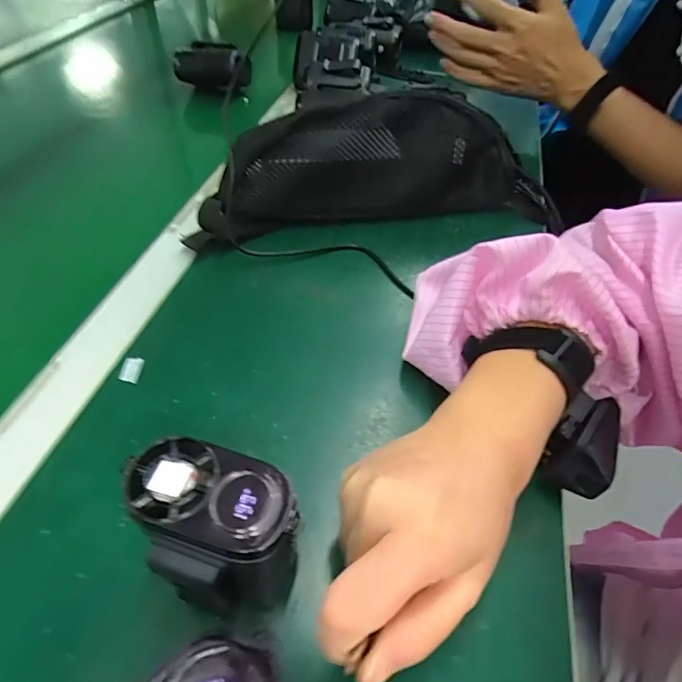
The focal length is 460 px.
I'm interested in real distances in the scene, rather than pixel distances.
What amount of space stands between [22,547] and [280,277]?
24.0cm

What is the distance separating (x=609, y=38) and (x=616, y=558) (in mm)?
564

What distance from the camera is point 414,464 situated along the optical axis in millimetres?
188

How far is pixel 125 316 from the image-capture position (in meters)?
0.363

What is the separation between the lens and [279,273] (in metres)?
0.380

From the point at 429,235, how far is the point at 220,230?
18.7 centimetres

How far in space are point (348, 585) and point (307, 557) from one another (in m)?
0.097

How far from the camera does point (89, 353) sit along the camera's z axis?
1.089ft

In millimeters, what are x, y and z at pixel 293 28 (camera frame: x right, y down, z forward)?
(-84, -558, 827)

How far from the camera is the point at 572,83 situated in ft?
1.756

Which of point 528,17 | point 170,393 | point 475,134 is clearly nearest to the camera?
point 170,393

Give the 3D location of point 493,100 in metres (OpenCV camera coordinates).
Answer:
(0.182, -0.286, 0.552)

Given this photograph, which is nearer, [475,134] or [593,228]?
[593,228]

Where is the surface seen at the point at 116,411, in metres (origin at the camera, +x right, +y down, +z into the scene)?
(-0.141, 0.044, 0.291)

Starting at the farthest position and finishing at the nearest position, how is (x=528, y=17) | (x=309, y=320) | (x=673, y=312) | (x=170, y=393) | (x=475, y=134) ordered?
(x=528, y=17) → (x=475, y=134) → (x=309, y=320) → (x=170, y=393) → (x=673, y=312)

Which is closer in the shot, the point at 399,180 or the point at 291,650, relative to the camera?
the point at 291,650

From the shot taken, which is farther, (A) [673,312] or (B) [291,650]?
(A) [673,312]

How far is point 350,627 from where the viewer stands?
14.4 cm

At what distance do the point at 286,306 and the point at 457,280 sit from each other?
13.6 cm

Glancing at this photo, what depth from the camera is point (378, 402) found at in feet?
1.004

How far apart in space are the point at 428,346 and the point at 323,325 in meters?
0.090

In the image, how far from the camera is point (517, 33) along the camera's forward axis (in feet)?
1.604

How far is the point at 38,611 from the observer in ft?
0.720
